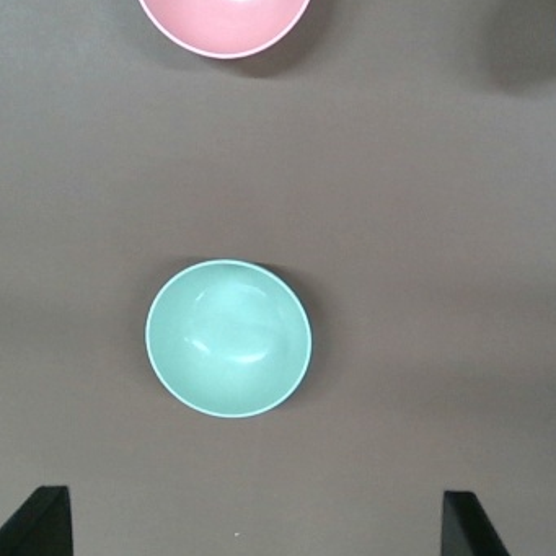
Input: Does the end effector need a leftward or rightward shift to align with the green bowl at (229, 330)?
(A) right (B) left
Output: (B) left
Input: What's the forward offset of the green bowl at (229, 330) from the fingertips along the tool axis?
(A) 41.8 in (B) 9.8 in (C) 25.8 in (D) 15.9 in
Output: (D) 15.9 in
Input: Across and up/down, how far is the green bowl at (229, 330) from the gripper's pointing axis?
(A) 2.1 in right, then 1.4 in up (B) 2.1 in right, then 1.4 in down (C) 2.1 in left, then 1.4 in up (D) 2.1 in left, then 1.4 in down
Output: (D) 2.1 in left, then 1.4 in down
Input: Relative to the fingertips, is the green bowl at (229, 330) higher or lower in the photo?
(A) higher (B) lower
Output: (A) higher
